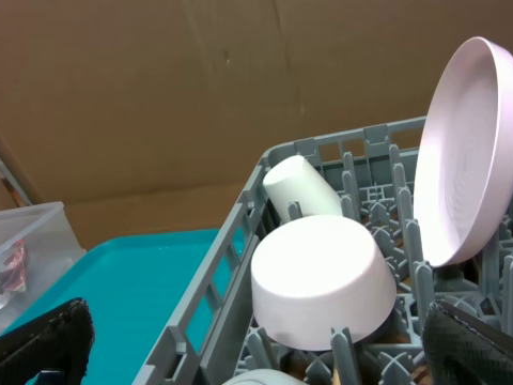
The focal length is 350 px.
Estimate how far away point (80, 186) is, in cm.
87.0
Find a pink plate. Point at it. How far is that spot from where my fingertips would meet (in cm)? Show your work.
Where the fingertips would meet: at (256, 318), depth: about 9.5 cm
Pink plate: at (475, 128), depth: about 28.9 cm
Forward = object depth - fingertip depth = 28.9 - 9.5 = 19.4 cm
Right of the fingertips: about 18.4 cm
Down from the fingertips: about -8.7 cm
Distance = sqrt(forward^2 + right^2 + down^2) = sqrt(19.4^2 + 18.4^2 + (-8.7)^2) = 28.1 cm
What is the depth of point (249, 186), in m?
0.394
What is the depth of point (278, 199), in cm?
38.7
